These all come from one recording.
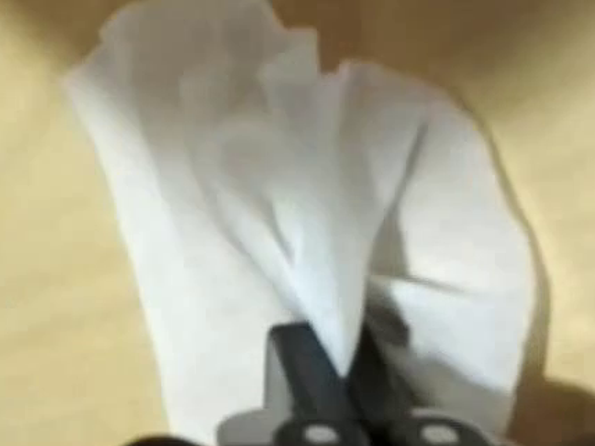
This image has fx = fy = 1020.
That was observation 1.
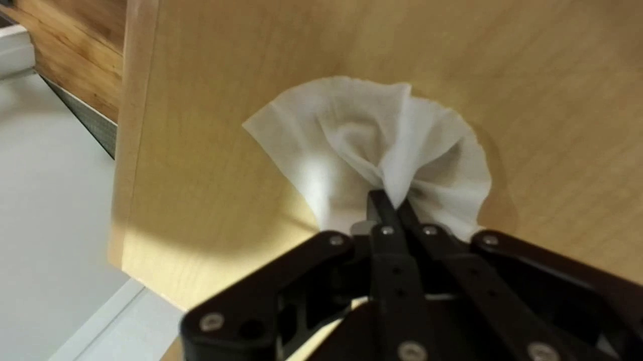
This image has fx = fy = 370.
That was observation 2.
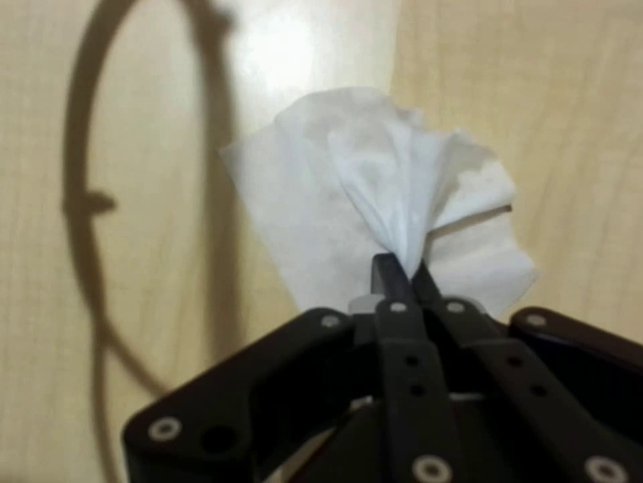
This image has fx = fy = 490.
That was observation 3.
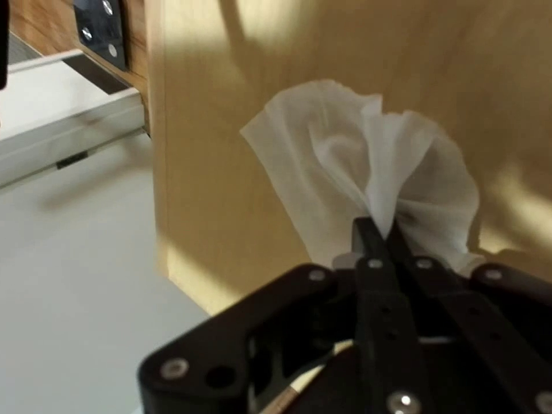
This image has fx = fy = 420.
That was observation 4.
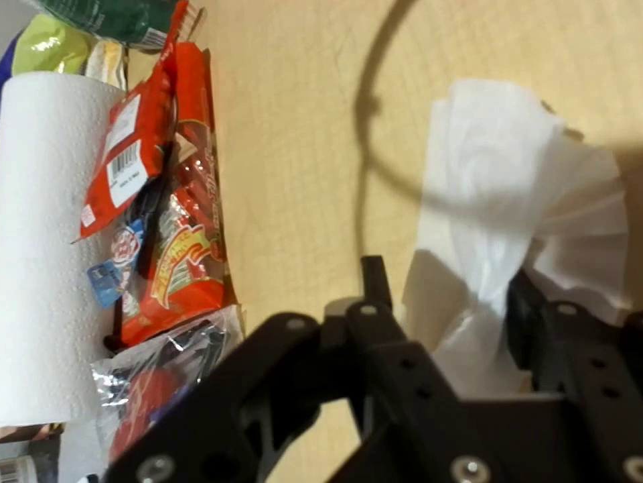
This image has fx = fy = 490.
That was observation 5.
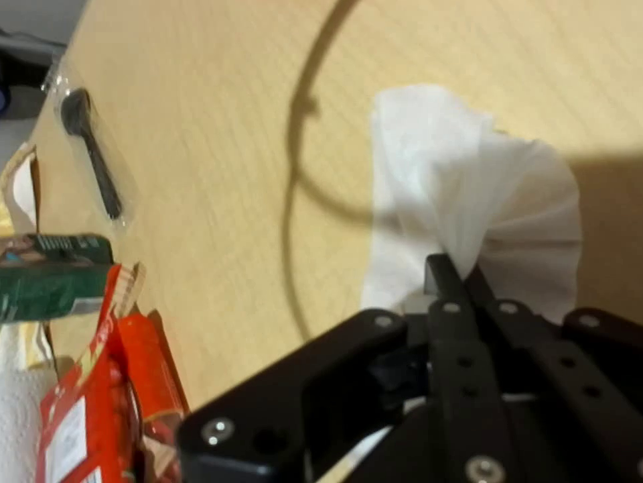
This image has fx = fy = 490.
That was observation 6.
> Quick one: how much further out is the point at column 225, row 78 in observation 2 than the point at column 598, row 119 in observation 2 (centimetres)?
roughly 5 centimetres
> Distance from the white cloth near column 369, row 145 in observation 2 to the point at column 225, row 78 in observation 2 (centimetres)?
roughly 7 centimetres
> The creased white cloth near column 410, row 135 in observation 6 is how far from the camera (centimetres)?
roughly 16 centimetres
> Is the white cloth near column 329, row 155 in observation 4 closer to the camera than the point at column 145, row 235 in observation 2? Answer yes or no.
yes
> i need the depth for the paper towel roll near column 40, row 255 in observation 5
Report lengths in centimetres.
roughly 39 centimetres
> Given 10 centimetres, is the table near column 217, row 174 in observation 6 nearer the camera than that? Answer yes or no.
no
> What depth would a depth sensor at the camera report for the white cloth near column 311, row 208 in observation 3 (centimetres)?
roughly 17 centimetres
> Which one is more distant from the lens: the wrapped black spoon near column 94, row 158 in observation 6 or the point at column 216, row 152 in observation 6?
the wrapped black spoon near column 94, row 158 in observation 6
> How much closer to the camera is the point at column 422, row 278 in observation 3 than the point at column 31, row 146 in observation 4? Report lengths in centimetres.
121 centimetres
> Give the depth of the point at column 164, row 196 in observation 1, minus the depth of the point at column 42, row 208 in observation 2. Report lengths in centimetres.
-97 centimetres
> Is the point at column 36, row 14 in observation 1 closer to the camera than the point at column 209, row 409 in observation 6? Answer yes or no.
no
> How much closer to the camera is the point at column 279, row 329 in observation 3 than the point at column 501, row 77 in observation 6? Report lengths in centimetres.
5 centimetres
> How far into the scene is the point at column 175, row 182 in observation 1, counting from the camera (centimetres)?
roughly 17 centimetres
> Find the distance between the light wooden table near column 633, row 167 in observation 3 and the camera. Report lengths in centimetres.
roughly 17 centimetres
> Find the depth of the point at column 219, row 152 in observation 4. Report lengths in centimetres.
roughly 22 centimetres
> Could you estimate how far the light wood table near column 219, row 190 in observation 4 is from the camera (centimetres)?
roughly 23 centimetres
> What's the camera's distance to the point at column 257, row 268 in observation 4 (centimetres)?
roughly 25 centimetres
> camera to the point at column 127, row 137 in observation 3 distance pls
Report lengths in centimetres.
roughly 18 centimetres
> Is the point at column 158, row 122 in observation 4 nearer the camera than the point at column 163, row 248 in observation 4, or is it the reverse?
the point at column 158, row 122 in observation 4
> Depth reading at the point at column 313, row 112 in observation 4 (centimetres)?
roughly 16 centimetres
